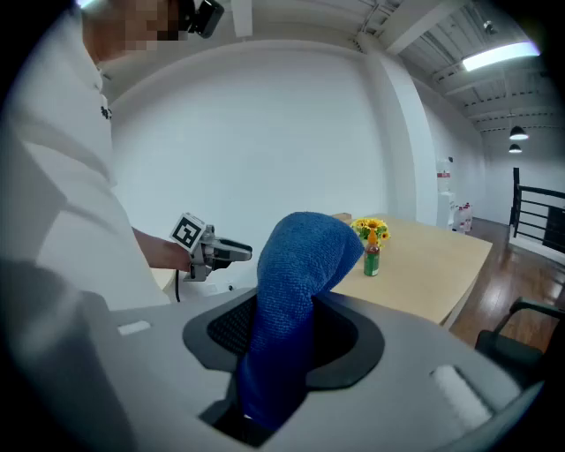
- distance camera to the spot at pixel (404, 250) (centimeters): 51
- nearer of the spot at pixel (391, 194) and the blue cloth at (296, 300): blue cloth at (296, 300)
